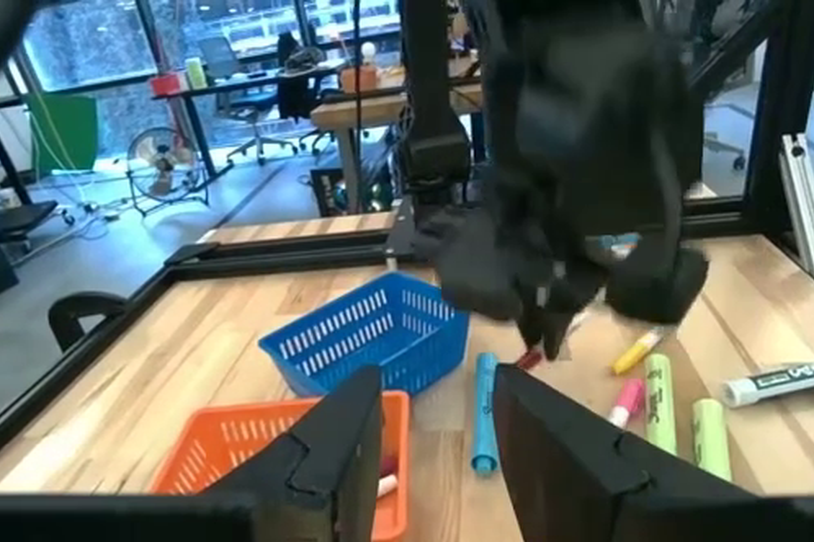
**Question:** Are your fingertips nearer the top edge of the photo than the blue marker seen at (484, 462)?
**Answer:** Yes.

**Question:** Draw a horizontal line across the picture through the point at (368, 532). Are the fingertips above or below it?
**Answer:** Above.

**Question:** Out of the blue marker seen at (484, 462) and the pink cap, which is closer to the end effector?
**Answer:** The blue marker.

